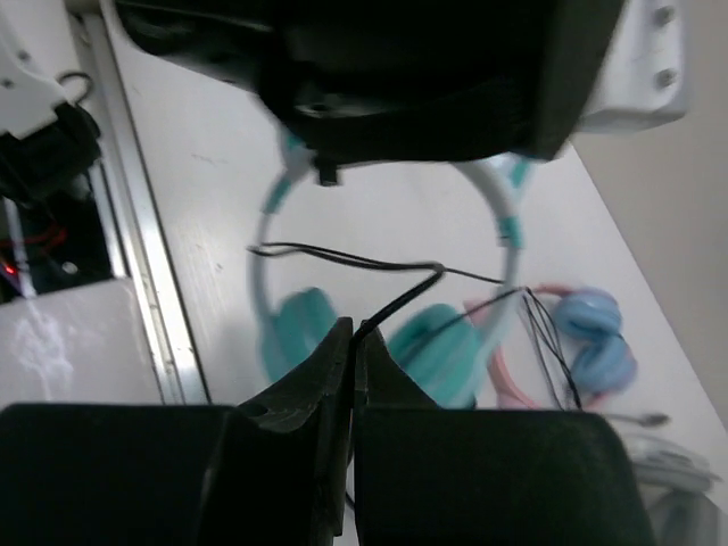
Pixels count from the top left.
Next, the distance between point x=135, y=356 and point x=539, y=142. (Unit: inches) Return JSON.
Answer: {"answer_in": 17.9}
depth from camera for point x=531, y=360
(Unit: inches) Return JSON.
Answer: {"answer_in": 23.5}
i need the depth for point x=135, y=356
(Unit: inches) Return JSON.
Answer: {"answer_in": 17.0}
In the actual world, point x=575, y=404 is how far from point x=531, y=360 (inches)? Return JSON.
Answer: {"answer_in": 3.0}
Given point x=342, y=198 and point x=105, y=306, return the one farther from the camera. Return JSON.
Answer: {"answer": "point x=342, y=198"}
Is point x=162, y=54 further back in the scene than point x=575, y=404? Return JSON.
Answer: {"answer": false}
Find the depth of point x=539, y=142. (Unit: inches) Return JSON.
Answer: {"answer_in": 3.0}
